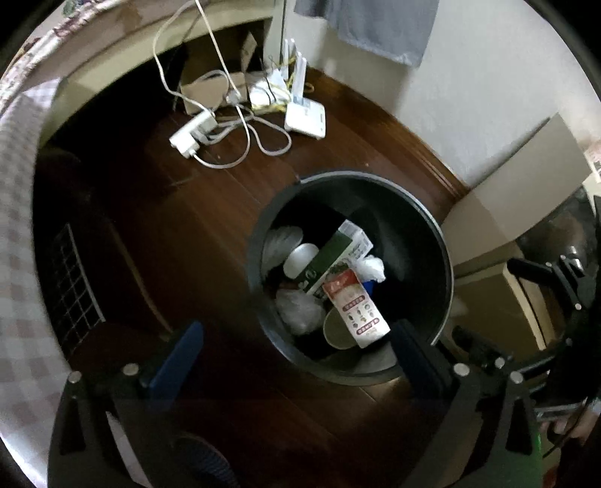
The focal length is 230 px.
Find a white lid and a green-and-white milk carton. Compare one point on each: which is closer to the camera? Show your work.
White lid: at (301, 257), depth ≈ 40.2 cm
Green-and-white milk carton: at (334, 255), depth ≈ 33.5 cm
Compare the depths: 33.5 < 40.2
Closer: green-and-white milk carton
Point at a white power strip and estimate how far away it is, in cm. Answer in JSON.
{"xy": [191, 134], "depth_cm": 49.7}
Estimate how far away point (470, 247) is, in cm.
27.8
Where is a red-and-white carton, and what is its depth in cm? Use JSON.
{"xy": [357, 311], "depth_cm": 31.0}
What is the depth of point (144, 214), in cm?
48.3
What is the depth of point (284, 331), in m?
0.214
